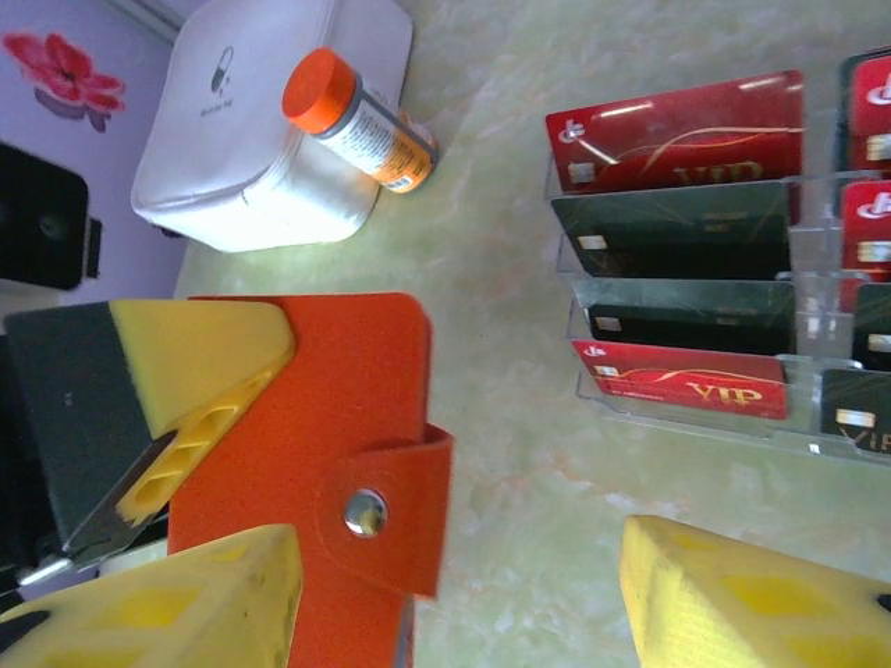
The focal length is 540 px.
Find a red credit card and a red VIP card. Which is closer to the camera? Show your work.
Red credit card: at (865, 198), depth ≈ 16.6 cm
Red VIP card: at (698, 379), depth ≈ 23.6 cm
Comparison: 16.6 < 23.6
Closer to the camera: red credit card
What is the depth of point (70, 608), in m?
0.07
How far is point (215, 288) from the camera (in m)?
0.57
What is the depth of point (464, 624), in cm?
30.6
